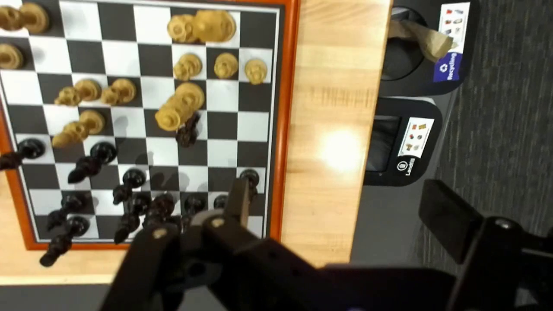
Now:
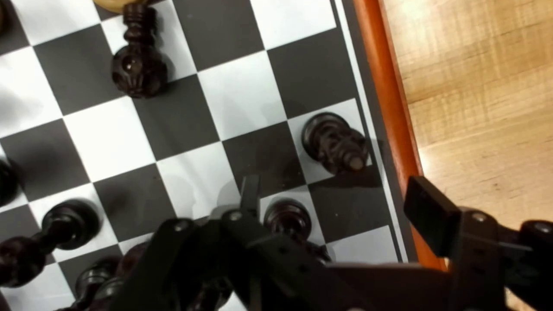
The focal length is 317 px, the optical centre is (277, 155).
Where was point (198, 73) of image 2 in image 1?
[208, 140]
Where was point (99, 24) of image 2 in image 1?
hidden
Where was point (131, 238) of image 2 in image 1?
[157, 190]
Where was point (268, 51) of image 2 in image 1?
[238, 141]
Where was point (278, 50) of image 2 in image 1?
[242, 142]
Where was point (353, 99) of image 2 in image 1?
[264, 168]
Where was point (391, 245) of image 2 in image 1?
[261, 224]
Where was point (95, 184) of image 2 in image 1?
[149, 166]
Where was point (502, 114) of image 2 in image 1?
[323, 187]
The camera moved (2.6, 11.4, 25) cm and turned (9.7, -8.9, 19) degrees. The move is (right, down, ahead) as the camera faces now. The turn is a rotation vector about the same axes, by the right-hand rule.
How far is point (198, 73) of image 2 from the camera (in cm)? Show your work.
Same point in image 1: (208, 140)
Lens distortion: small
Corrected for the turn = (208, 140) rotated by (-9.7, 8.9, -19) degrees = (265, 208)
Shift in y = 208 - 73 = 135 px
Pixels from centre = 208 - 155 = 53 px
Depth = (focal length * move down - pixels from centre * move ahead) / shift = (317 * 11.4 - 53 * 25) / 135 = (3613.8 - 1325) / 135 = 2288.8 / 135 = 17.0 cm
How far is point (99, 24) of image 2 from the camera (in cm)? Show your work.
Same point in image 1: hidden, so can't triangulate
Depth by eye ≈ 16.8 cm
